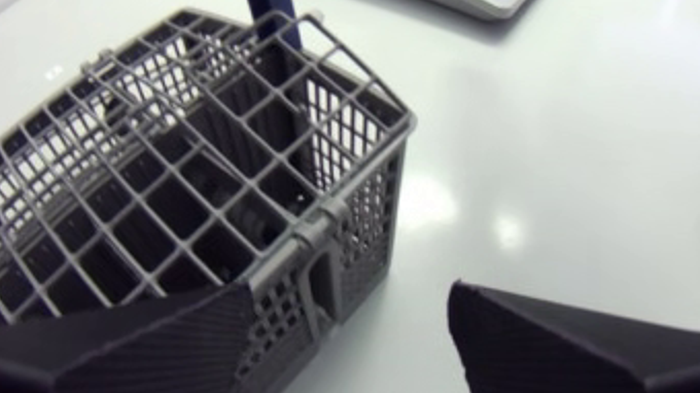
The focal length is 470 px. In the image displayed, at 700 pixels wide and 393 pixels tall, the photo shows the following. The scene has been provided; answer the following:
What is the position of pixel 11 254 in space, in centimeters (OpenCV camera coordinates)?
(-11.7, 2.2, 13.0)

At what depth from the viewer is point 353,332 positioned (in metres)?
0.244

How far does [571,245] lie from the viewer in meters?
0.269

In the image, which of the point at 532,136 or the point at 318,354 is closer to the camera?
the point at 318,354

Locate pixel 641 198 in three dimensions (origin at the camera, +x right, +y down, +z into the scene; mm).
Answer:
(208, 4, 287)

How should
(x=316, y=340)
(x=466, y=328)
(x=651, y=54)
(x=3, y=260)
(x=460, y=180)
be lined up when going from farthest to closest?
1. (x=651, y=54)
2. (x=460, y=180)
3. (x=316, y=340)
4. (x=3, y=260)
5. (x=466, y=328)

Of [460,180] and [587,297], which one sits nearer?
[587,297]

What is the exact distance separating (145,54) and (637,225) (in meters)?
0.317

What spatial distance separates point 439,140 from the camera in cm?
32.2

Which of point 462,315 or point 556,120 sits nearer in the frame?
point 462,315

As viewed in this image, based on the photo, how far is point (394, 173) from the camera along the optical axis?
0.186 meters

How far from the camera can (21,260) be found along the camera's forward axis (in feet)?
0.428

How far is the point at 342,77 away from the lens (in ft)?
0.594

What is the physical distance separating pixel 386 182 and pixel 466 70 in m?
0.223

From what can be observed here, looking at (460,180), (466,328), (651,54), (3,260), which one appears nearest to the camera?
(466,328)

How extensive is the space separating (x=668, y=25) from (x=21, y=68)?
73.2 centimetres

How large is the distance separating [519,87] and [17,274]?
0.357 metres

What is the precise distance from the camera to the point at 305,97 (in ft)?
0.623

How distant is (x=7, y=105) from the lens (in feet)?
1.211

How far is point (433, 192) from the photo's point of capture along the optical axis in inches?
11.68

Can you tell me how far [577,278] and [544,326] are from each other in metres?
0.221

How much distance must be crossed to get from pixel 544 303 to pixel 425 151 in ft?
0.807

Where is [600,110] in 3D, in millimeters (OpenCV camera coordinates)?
(205, -69, 339)
